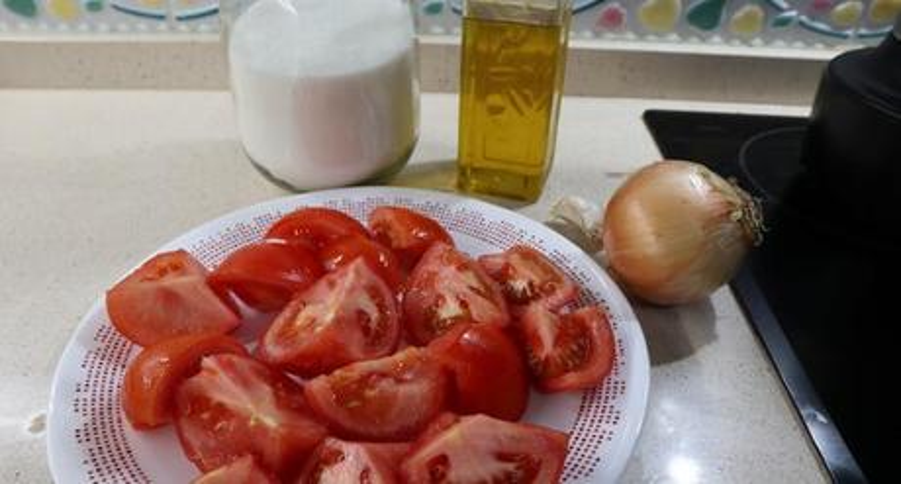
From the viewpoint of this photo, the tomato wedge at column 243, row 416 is 499 mm away.
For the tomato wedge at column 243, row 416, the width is 45 mm.
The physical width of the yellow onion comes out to 79 mm.
